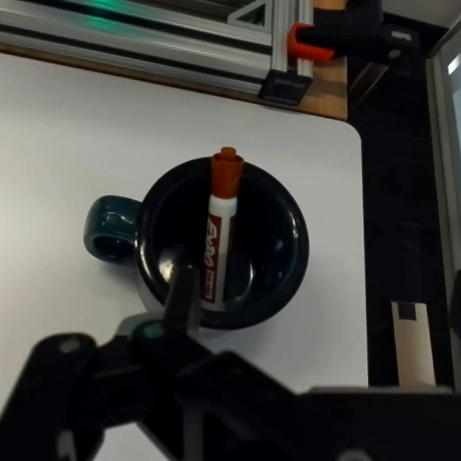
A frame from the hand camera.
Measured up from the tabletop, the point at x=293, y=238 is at 3.5 inches.
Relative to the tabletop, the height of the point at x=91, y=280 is 0.0 inches.
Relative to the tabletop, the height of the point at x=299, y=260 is 3.5 inches.
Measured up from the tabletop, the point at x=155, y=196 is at 3.6 inches.
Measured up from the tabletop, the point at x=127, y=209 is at 3.1 inches.
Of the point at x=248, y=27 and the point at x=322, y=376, the point at x=322, y=376 is lower.
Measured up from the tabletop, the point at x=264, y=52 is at 1.4 inches.
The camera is 13.4 inches above the tabletop.
